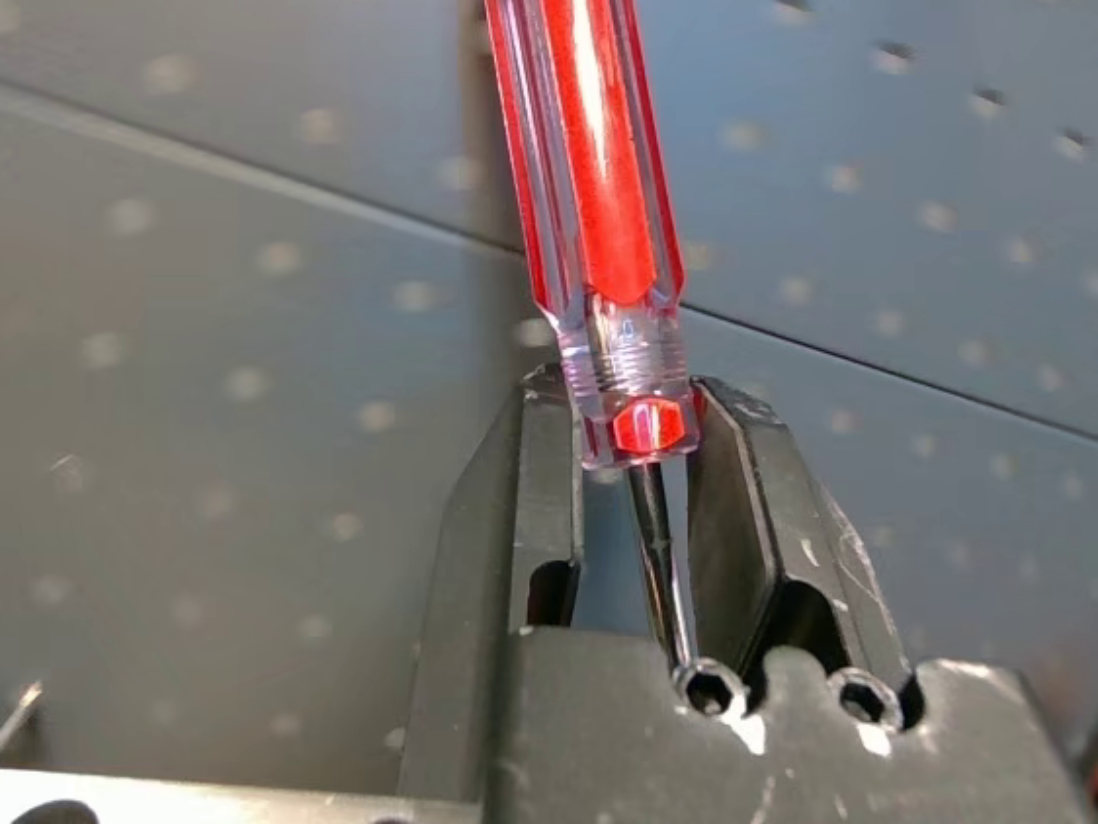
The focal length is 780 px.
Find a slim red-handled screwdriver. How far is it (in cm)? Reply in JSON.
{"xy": [592, 194], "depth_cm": 11.3}
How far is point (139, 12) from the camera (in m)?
0.127
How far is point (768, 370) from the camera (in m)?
0.167
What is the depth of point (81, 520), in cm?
14.2
